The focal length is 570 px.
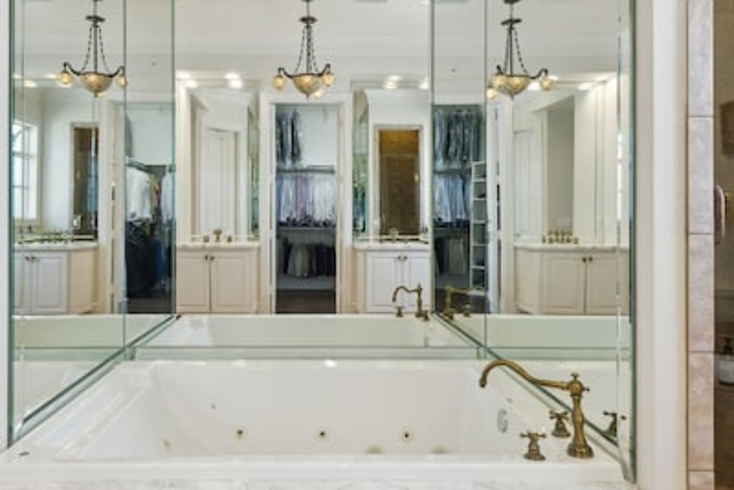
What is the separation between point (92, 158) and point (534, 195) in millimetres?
1601

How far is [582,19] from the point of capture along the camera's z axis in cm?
168

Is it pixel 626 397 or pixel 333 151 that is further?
pixel 333 151

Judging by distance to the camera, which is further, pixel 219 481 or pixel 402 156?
pixel 402 156

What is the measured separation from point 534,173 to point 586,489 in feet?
3.55

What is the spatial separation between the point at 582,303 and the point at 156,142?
182 cm

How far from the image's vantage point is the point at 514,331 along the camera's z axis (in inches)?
87.5

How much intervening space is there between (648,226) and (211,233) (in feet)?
6.14

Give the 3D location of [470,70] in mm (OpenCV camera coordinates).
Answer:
(436, -751, 2476)

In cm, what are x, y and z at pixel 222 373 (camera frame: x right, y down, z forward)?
(-55, 48, 214)

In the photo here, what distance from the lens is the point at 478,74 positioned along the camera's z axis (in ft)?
7.91

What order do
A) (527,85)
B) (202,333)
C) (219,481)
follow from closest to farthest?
1. (219,481)
2. (527,85)
3. (202,333)

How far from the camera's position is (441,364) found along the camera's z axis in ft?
7.36

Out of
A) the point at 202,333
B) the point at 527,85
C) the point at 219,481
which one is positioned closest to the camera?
the point at 219,481

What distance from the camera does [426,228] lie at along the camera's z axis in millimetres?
2796

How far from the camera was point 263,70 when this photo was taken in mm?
2736

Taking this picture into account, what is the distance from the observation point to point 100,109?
6.71 ft

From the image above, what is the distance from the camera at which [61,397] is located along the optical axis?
1.67 metres

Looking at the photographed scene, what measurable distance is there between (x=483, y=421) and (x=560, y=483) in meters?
0.61

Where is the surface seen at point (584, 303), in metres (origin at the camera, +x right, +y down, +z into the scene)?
(0.63, 0.17, 1.78)

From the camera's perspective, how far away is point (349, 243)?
277cm

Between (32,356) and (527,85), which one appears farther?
(527,85)

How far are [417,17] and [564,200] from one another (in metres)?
1.40
